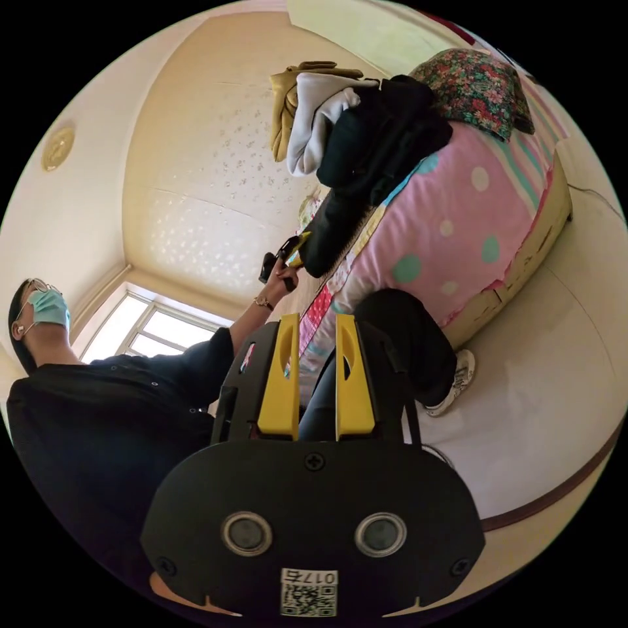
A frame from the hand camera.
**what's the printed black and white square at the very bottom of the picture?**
a qr code

**Compare the depth of the surface at [186, 321] and the surface at [357, 233]. Which is farther?**
surface at [186, 321]

**please estimate depth for the bed at [458, 229]
(Unit: m)**
0.23

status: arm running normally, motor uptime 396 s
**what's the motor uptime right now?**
396 s

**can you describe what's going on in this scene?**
a person in dark clothes and a face mask is in a bedroom, next to a bed with a polka dot cover. some clothes and a floral pillow are on the bed, and there's a bright window behind the person. a gripper takes up the lower part of the fisheye view.

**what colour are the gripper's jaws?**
yellow

